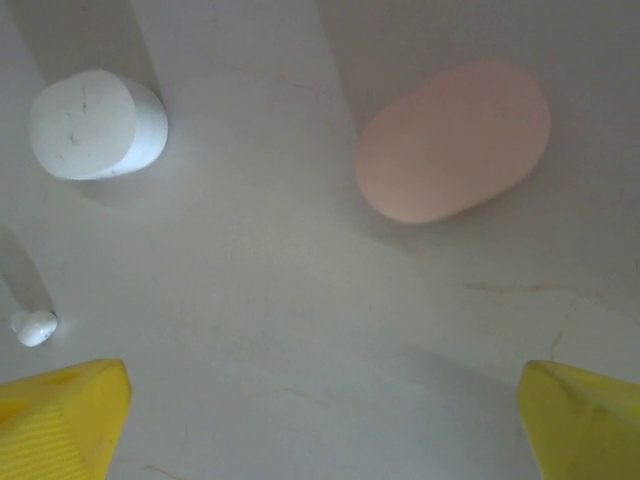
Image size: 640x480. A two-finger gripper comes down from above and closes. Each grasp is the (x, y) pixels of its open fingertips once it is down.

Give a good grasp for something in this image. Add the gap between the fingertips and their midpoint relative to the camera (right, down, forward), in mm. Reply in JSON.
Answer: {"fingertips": [[406, 66], [483, 233]], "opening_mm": 64, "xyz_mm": [44, -31, 137]}

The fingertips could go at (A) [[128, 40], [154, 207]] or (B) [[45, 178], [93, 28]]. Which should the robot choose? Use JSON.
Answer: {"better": "A", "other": "slips"}

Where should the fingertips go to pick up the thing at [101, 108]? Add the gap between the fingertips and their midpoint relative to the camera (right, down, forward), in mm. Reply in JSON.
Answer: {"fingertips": [[101, 61], [129, 201]], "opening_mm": 63, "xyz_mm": [-92, -49, 177]}

